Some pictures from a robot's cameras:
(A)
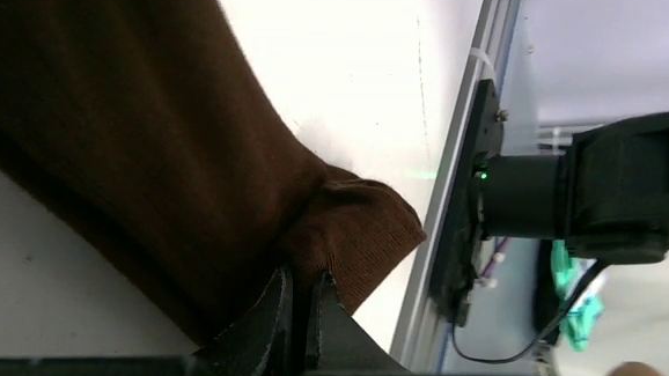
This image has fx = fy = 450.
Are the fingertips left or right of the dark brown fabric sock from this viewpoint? right
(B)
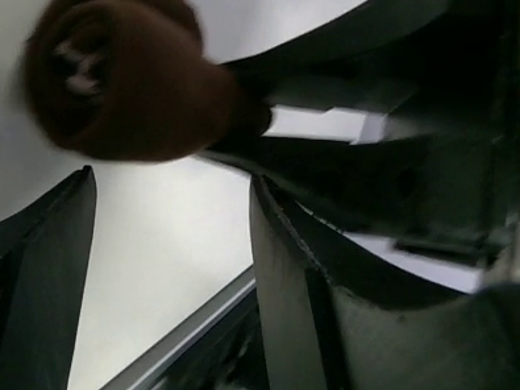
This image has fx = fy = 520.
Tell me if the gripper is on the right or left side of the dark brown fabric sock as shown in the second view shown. right
